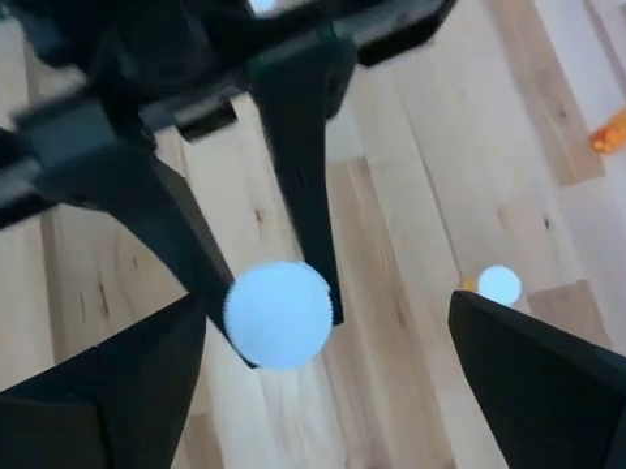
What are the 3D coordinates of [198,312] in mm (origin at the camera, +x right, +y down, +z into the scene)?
(-27, 18, 97)

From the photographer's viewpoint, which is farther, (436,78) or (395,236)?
(436,78)

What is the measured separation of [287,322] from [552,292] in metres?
0.30

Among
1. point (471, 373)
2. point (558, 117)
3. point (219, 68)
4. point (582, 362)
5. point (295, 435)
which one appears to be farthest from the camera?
point (558, 117)

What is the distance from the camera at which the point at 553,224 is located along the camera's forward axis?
342 mm

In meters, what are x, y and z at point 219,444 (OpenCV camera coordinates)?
(-0.075, 0.169, 0.332)

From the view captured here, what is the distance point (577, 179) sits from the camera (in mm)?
348

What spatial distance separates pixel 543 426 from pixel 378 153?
0.31 metres

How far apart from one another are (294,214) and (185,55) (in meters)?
0.05

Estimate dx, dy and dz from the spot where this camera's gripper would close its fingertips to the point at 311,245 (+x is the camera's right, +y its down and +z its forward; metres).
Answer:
(-0.004, -0.017, 0.014)

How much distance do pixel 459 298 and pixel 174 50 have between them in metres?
0.09

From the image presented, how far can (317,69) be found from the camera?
0.367 feet

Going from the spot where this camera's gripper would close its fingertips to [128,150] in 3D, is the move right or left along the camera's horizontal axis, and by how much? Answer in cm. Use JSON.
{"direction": "left", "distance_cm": 5.2}

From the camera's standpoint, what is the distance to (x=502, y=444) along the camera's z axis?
0.287ft

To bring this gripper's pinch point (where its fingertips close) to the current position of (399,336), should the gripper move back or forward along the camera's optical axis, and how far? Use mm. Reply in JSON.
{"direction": "forward", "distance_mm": 227}

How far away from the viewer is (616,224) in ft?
1.11

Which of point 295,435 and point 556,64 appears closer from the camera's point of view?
point 295,435

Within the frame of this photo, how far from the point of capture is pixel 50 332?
0.21 meters

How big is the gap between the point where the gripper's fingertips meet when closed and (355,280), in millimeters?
241

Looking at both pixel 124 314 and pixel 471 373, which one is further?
pixel 124 314

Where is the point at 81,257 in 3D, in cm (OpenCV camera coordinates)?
(-21.3, 2.1, 37.4)

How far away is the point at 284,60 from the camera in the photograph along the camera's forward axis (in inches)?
4.35

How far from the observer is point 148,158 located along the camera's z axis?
111mm

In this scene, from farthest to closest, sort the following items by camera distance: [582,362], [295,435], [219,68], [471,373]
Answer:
1. [295,435]
2. [219,68]
3. [471,373]
4. [582,362]

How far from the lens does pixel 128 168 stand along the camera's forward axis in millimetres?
109

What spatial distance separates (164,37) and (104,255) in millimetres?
317

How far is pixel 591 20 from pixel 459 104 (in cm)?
13.3
